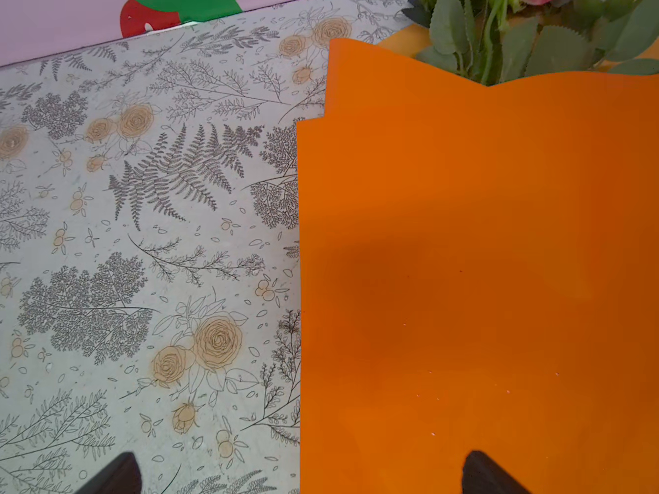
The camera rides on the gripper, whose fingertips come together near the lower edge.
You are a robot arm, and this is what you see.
- TCP to the orange paper cone @ x=525, y=277 along tool axis: 12.4 cm.
- L/R offset from the fingertips to the orange paper cone @ x=525, y=277: Right 14.3 cm.
